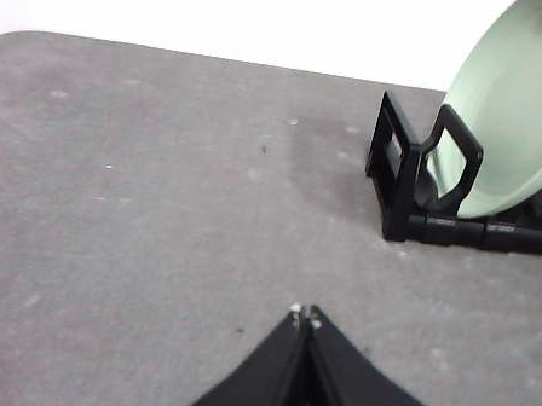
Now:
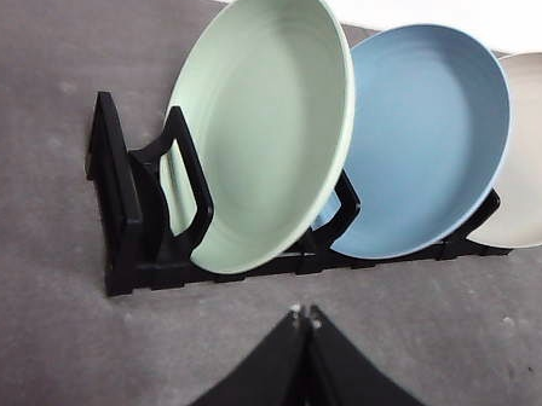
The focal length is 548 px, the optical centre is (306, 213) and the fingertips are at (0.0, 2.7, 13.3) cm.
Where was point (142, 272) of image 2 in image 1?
[413, 225]
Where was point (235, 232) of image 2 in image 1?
[497, 194]
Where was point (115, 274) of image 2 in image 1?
[390, 222]
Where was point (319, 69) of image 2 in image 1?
out of view
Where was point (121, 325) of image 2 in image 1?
[395, 258]
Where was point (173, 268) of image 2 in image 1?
[441, 226]
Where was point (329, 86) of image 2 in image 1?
out of view
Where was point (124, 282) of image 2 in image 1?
[397, 228]
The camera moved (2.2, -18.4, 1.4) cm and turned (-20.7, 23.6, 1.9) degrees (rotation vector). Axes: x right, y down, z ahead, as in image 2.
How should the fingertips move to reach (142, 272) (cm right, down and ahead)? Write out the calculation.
Same point in image 1: (413, 225)
Lens distortion: small
Corrected for the turn = (413, 225) rotated by (20.7, -23.6, -1.9) degrees = (178, 16)
Shift in y = 16 - 272 = -256 px
Pixels from centre = 16 - 213 = -197 px
Depth = (focal length × move down - pixels from centre × move ahead) / shift = (548 × (-18.4) - (-197) × 1.4) / (-256) = (-10083.2 - (-275.8)) / (-256) = -9807.4 / (-256) = 38.3 cm
Right of the camera = (x - centre x) × depth / focal length = (142 - 306) × 38.3 / 548 = -11.5 cm
Down from the camera = (y - centre y) × depth / focal length = (272 - 213) × 38.3 / 548 = 4.1 cm
Offset = (right, down, depth) - fingertips = (-11.5, 4.1, 38.3) - (0.0, 2.7, 13.3) = (-11.5, 1.4, 25.0) cm
Between the fingers? no
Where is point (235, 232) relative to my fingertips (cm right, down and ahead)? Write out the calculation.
Same point in image 1: (497, 194)
Lens distortion: small
Corrected for the turn = (497, 194) rotated by (20.7, -23.6, -1.9) degrees = (263, -15)
Shift in y = -15 - 232 = -247 px
Pixels from centre = -15 - 213 = -228 px
Depth = (focal length × move down - pixels from centre × move ahead) / shift = (548 × (-18.4) - (-228) × 1.4) / (-247) = (-10083.2 - (-319.2)) / (-247) = -9764 / (-247) = 39.5 cm
Right of the camera = (x - centre x) × depth / focal length = (235 - 306) × 39.5 / 548 = -5.1 cm
Down from the camera = (y - centre y) × depth / focal length = (232 - 213) × 39.5 / 548 = 1.4 cm
Offset = (right, down, depth) - fingertips = (-5.1, 1.4, 39.5) - (0.0, 2.7, 13.3) = (-5.1, -1.3, 26.2) cm
Between the fingers? no
